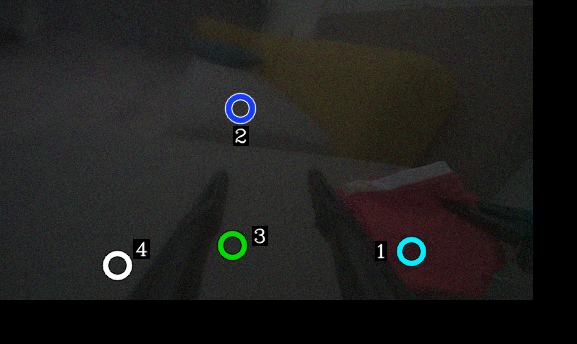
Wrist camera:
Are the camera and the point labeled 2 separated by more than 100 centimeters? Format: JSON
{"answer": false}

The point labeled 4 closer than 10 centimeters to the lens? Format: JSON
{"answer": false}

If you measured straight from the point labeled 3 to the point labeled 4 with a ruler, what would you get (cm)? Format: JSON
{"answer_cm": 10.1}

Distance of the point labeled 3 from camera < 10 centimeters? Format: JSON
{"answer": false}

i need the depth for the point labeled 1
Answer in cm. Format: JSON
{"answer_cm": 22.2}

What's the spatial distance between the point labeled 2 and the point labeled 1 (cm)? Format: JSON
{"answer_cm": 58.2}

